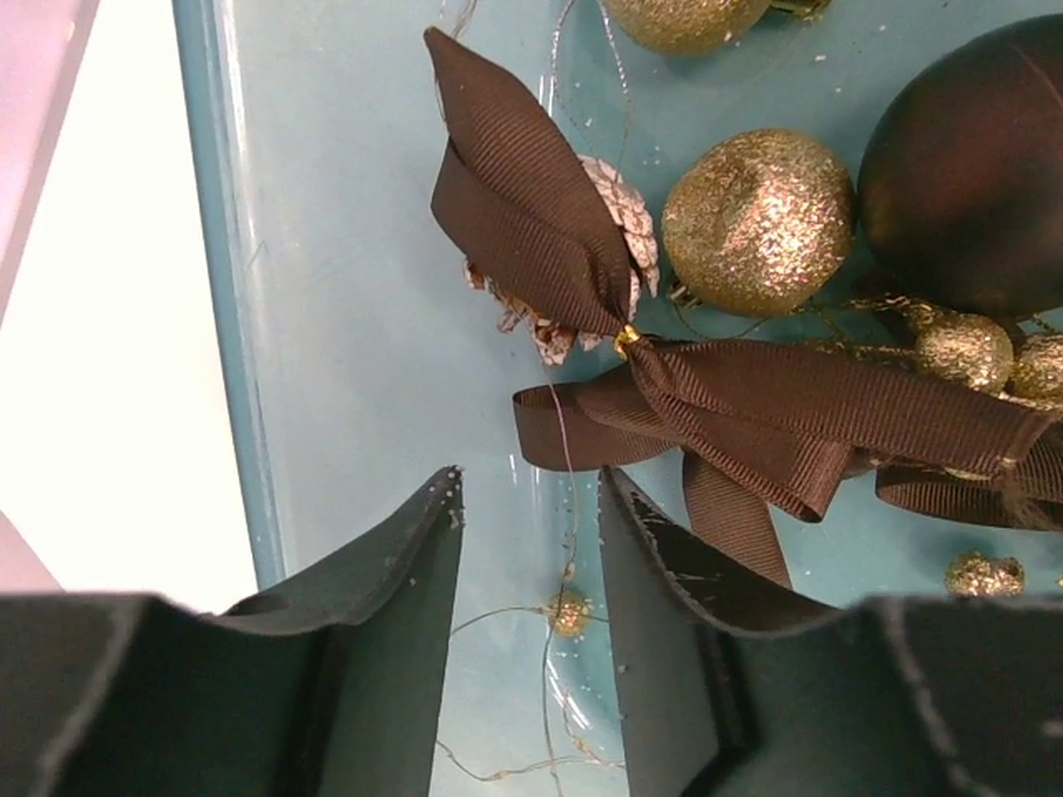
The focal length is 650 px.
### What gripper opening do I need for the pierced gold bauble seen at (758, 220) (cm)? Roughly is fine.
4 cm

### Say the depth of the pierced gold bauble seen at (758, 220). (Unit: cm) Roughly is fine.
12 cm

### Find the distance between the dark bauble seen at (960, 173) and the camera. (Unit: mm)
100 mm

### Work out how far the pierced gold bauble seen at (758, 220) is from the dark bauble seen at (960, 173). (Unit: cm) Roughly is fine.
3 cm

